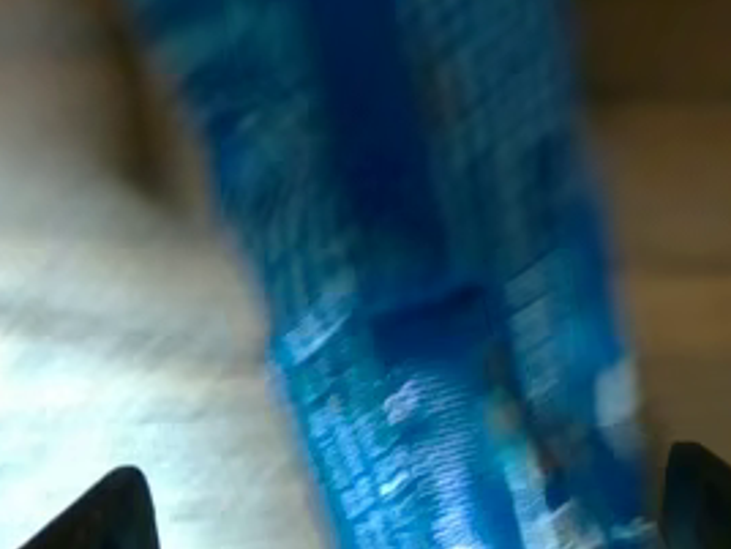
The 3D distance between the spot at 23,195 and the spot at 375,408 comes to 6 centimetres.
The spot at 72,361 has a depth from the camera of 13 centimetres.
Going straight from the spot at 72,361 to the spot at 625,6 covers 10 centimetres.
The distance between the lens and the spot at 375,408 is 14 centimetres.
